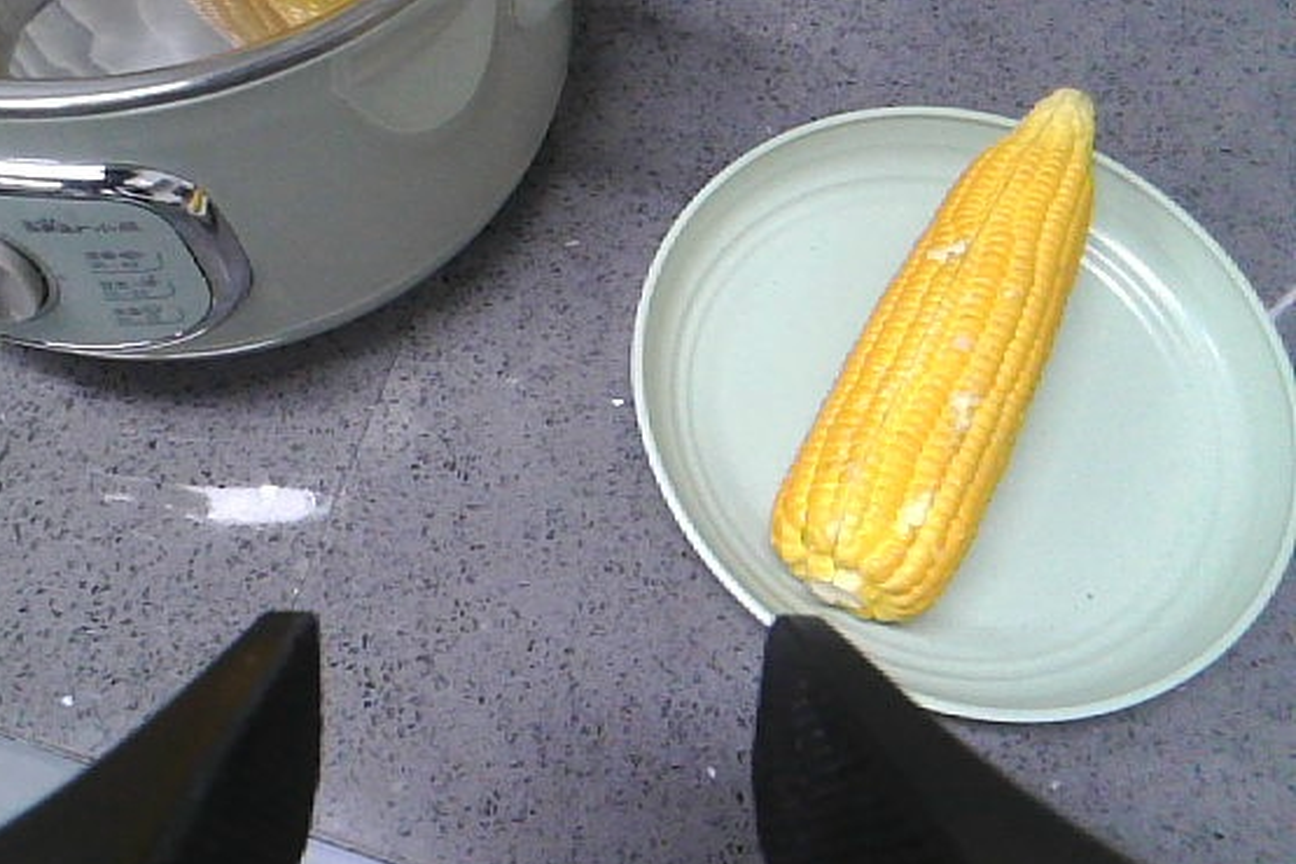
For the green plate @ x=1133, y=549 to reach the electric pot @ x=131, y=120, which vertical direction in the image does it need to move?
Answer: Up.
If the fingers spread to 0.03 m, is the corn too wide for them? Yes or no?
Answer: Yes.
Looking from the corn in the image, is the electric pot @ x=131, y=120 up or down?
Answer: Up.
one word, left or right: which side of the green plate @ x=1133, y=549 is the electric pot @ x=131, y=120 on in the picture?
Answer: Left.
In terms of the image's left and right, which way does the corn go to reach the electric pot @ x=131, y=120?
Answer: Left.
